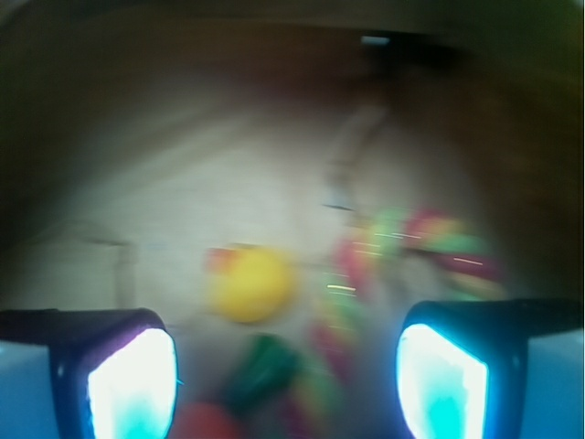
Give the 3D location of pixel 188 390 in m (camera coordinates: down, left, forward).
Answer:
(0.064, 0.034, 0.113)

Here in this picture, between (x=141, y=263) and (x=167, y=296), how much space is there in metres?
0.02

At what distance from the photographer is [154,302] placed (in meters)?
0.12

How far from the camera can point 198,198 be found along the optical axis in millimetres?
131

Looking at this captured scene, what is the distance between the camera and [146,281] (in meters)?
0.12

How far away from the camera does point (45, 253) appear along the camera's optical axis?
126 millimetres

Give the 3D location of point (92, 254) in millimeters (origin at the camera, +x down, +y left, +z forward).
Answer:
(13, 79, 126)

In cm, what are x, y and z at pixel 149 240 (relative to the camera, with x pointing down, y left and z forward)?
(0.7, 5.5, 12.7)

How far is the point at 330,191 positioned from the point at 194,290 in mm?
71

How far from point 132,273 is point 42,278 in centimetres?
4.1

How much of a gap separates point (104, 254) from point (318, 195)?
9.5 cm

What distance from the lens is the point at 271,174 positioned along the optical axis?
13.4cm

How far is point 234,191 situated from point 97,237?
63 mm

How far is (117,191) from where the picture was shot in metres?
0.13

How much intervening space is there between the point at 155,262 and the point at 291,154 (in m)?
0.07

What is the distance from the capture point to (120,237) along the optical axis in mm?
128

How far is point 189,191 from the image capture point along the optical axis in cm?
13.2

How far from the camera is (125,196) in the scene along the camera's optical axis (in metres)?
0.13
